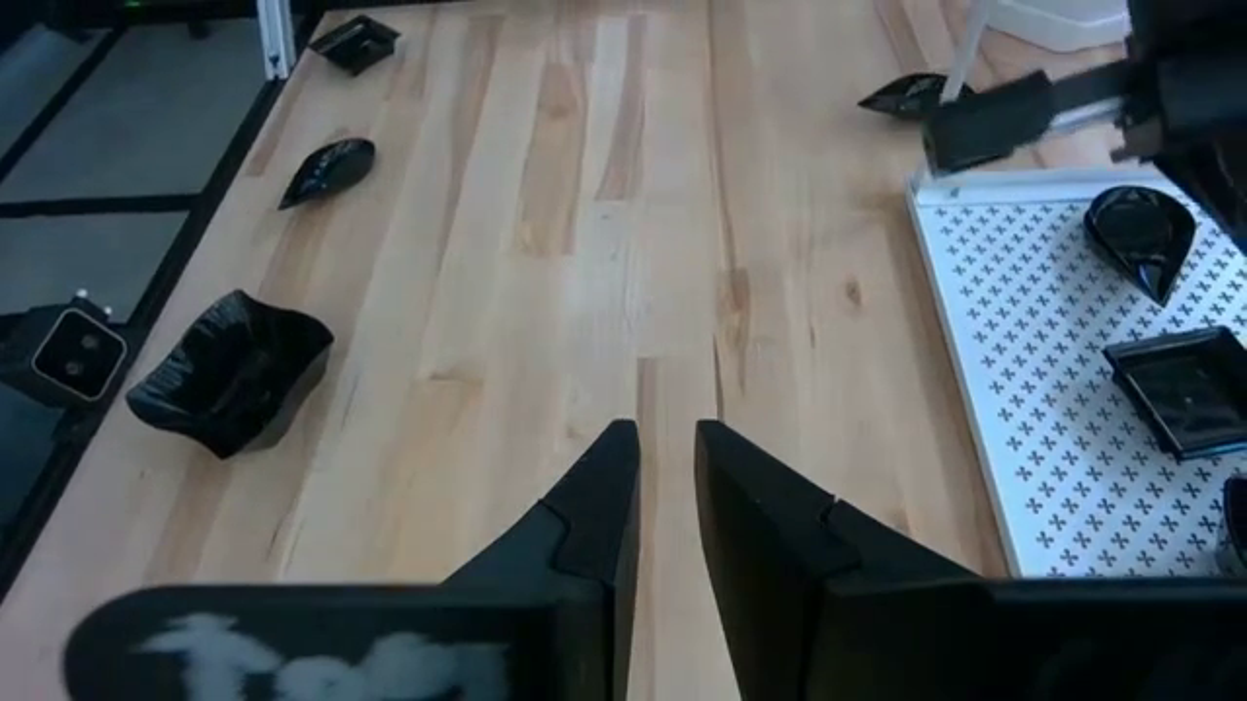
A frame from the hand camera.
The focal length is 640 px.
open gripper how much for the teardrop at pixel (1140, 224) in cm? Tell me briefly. Looks like 5.9 cm.
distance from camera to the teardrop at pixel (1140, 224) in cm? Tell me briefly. Maybe 35.2 cm.
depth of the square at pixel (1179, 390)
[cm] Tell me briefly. About 30.8 cm from the camera.
